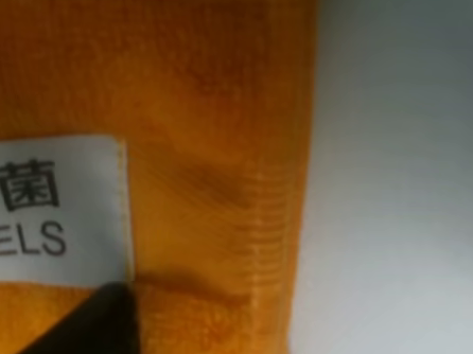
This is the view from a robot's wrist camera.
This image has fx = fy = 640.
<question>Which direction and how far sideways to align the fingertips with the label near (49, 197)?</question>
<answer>Roughly 4.8 centimetres left for the label near (49, 197).</answer>
